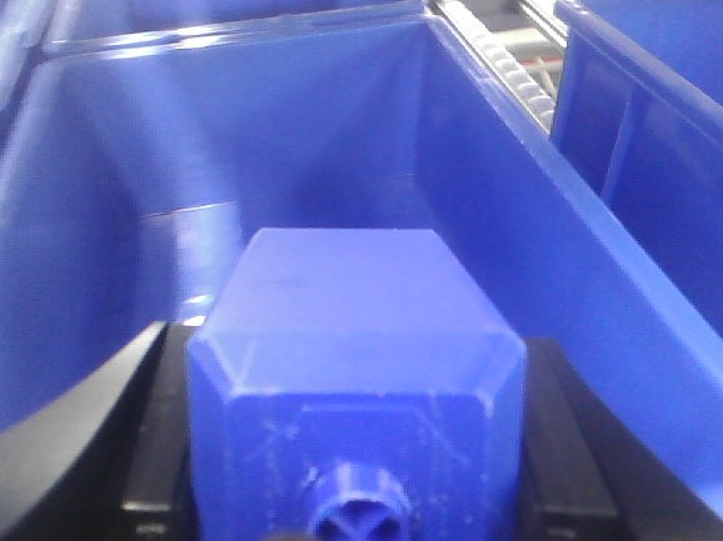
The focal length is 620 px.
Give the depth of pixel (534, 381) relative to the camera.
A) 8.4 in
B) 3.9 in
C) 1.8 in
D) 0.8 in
B

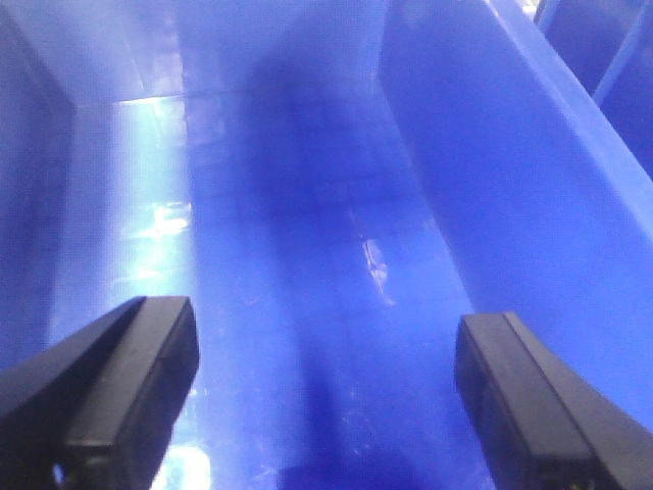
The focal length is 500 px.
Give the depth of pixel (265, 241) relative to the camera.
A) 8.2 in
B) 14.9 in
B

